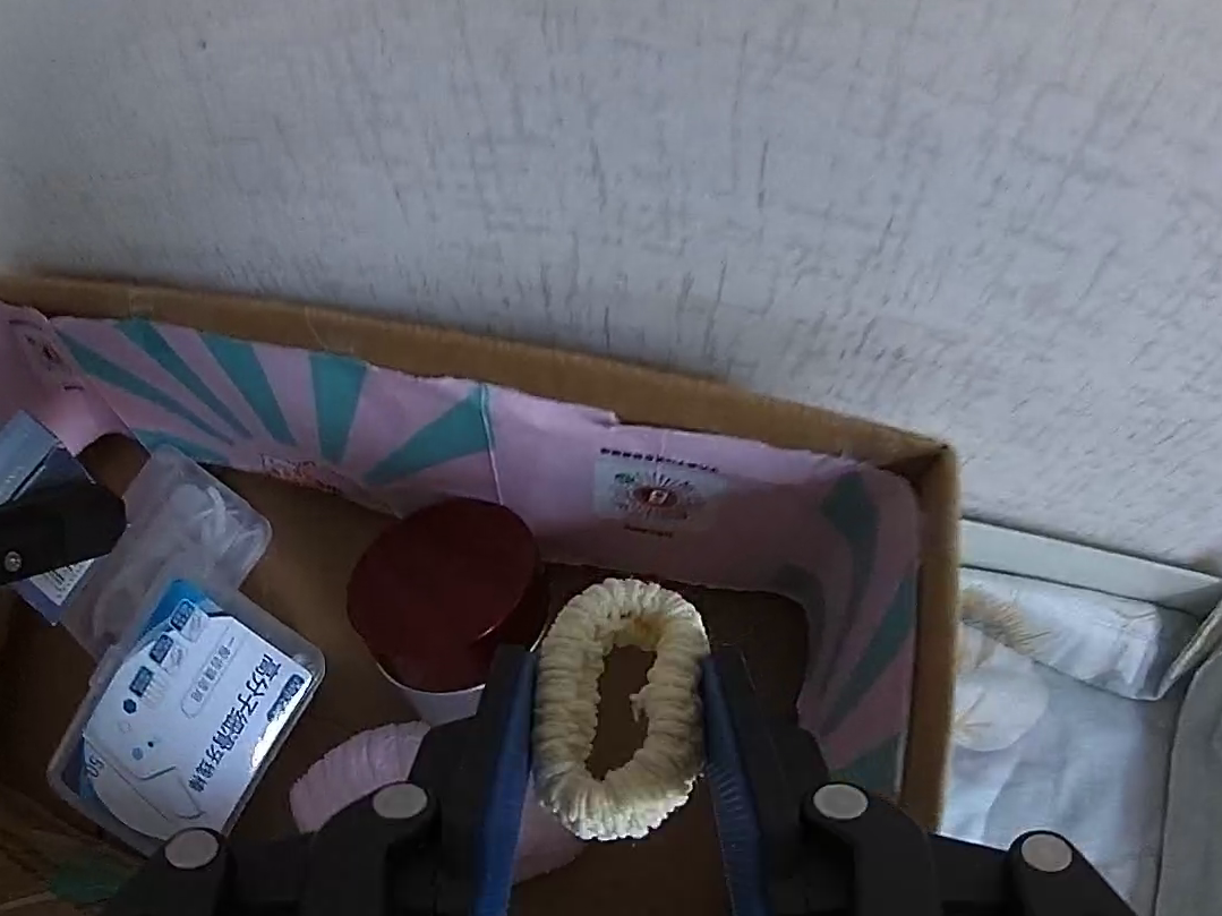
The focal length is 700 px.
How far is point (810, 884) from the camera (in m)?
0.07
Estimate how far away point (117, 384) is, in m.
0.18
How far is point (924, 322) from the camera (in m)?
0.12
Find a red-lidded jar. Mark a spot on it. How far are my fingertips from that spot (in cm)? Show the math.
Where the fingertips would meet: at (621, 683), depth: about 12.9 cm
Red-lidded jar: at (449, 599), depth: about 17.0 cm
Ahead = object depth - fingertip depth = 17.0 - 12.9 = 4.1 cm
Right of the fingertips: about -4.3 cm
Down from the fingertips: about -0.9 cm
Distance = sqrt(ahead^2 + right^2 + down^2) = sqrt(4.1^2 + (-4.3)^2 + (-0.9)^2) = 6.0 cm
